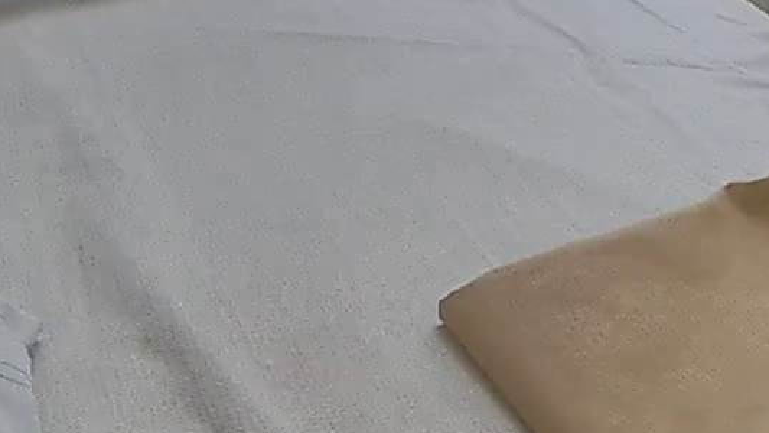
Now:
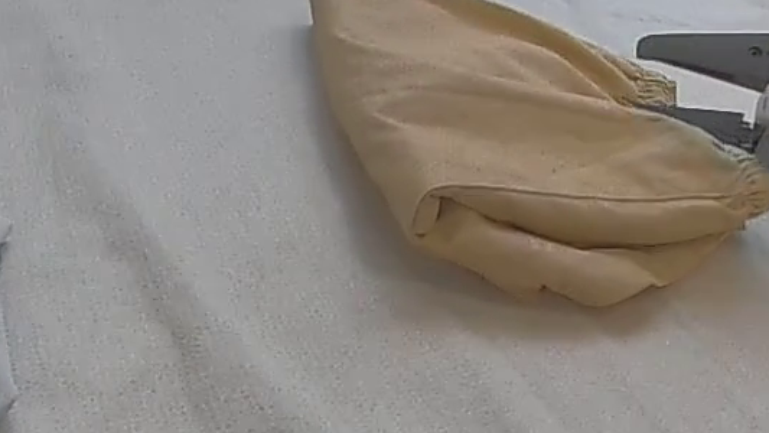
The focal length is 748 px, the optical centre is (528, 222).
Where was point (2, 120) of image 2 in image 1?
[25, 211]
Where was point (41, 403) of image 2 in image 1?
out of view
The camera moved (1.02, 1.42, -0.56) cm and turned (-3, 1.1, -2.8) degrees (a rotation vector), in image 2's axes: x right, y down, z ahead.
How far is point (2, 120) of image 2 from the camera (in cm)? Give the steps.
Same point in image 1: (25, 211)
Lens distortion: too large to triangulate
Estimated depth ≈ 28.2 cm
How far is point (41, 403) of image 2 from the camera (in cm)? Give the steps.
Same point in image 1: out of view, so can't triangulate
Estimated depth ≈ 19.9 cm
